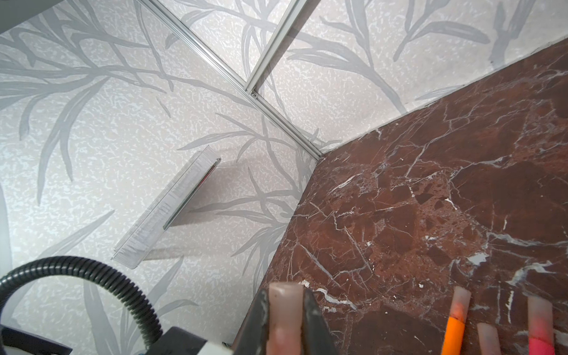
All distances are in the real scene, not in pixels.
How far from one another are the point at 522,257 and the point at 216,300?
70.9 centimetres

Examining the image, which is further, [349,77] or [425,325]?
[349,77]

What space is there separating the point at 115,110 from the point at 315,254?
0.704 m

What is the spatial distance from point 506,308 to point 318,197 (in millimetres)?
495

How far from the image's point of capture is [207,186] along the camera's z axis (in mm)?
723

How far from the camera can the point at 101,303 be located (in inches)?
21.54

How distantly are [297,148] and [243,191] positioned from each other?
0.993ft

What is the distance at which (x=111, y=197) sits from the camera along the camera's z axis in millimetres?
595

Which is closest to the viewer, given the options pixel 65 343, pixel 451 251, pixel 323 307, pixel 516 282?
pixel 516 282

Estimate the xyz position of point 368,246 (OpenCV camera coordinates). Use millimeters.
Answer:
(167, 130, 424)

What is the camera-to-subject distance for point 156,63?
2.338 feet

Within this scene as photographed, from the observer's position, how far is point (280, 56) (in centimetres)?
67.4

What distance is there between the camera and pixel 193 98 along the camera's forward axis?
750mm

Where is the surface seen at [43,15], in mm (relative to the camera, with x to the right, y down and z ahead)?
(-681, -431, 594)

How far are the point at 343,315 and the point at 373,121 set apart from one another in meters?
0.534

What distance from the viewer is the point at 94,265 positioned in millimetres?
128

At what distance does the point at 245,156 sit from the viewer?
0.806 meters

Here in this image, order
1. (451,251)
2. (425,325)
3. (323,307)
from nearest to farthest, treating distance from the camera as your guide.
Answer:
(425,325) → (451,251) → (323,307)

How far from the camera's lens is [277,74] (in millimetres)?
732

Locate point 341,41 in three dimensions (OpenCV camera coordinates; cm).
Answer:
(14.9, -33.4, 55.6)

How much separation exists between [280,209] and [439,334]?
2.009 ft

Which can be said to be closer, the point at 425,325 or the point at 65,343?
the point at 425,325
